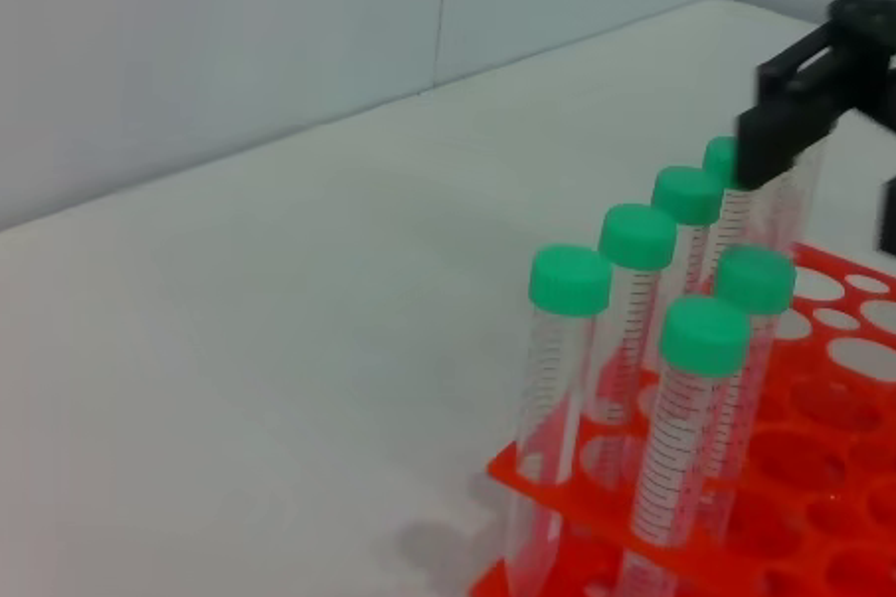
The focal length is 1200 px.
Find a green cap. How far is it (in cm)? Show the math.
Pixel: (705, 329)
Edges: (665, 328), (747, 345)
Span in pixels = √((747 - 665)² + (345 - 328)²) = 84 px
Real span ≈ 2.0 cm
Distance = focal length · real span / span in pixels = 1200 · 2.0 / 84 = 28.6 cm
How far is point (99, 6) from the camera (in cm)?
52.4
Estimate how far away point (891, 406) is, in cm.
38.7
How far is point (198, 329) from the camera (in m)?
0.47
